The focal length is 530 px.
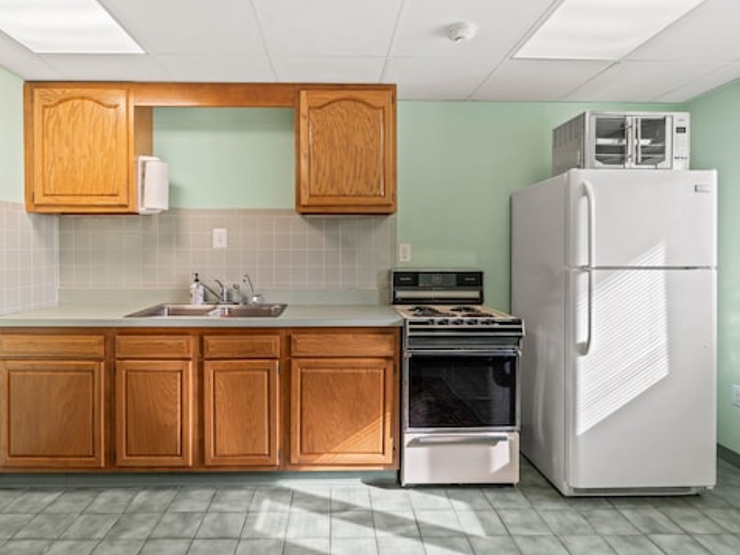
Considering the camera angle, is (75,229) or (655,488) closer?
(655,488)

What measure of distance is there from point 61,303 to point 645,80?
12.4ft

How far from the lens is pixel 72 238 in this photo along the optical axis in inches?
131

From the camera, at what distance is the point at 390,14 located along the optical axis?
2.18 metres

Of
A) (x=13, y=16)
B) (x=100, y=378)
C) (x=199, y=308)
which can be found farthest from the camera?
(x=199, y=308)

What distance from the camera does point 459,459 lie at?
2828mm

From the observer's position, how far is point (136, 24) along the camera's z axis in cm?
222

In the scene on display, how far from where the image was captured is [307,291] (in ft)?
11.3

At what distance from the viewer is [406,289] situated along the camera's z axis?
3.40 m

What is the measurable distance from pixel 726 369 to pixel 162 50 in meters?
3.60

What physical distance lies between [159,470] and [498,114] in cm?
294

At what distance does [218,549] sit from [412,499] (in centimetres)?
98

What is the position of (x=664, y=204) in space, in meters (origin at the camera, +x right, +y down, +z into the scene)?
(1.45, -0.36, 2.67)

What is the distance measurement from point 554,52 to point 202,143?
2123 mm

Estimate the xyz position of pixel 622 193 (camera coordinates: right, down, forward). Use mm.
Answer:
(1241, -417, 2658)

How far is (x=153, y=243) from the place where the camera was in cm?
335

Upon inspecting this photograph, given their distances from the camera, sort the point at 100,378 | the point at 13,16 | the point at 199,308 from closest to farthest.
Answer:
the point at 13,16 < the point at 100,378 < the point at 199,308

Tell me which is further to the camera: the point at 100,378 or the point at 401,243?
the point at 401,243

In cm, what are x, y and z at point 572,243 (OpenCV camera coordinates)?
(100, -17, 266)

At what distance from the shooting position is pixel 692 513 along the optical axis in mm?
2641

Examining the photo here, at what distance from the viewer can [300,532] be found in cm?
240

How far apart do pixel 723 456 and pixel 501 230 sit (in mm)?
1873
